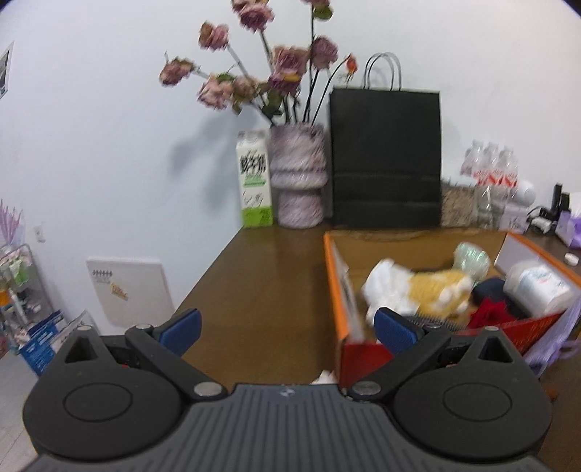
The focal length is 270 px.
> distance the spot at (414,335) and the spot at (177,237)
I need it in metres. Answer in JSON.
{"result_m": 0.837}
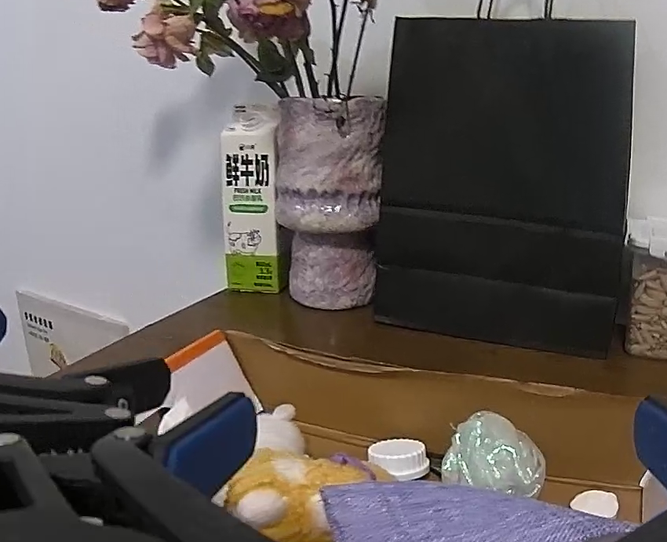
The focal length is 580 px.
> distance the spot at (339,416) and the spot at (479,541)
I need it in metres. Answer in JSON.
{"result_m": 0.207}
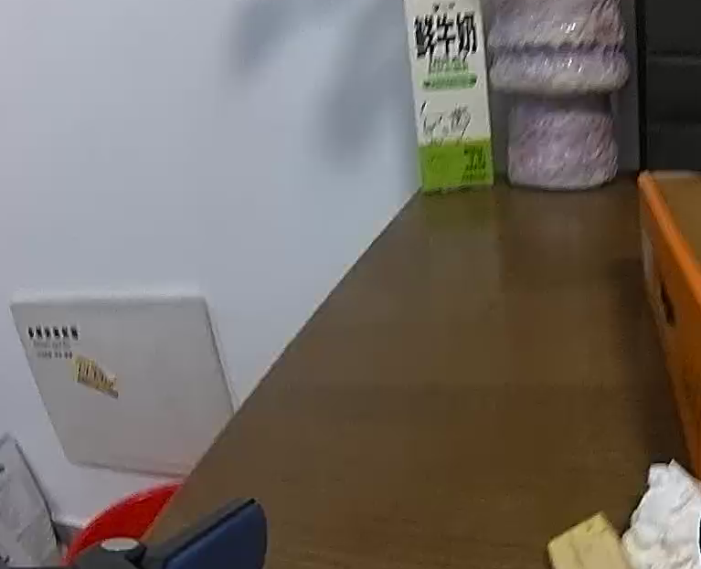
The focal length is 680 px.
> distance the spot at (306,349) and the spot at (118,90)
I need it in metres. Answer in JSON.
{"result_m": 0.651}
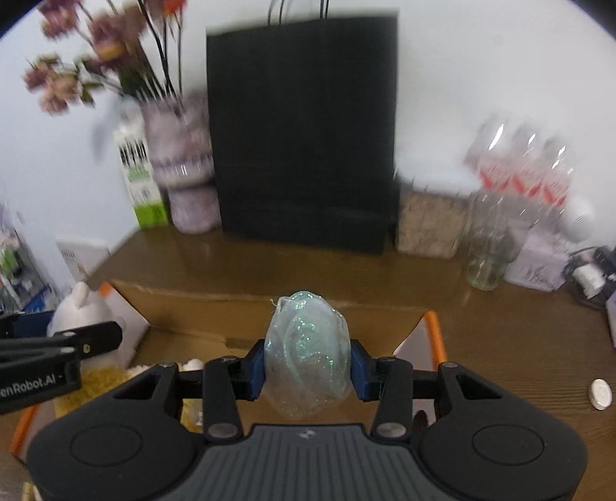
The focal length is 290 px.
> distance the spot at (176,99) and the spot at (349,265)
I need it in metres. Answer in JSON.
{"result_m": 0.343}
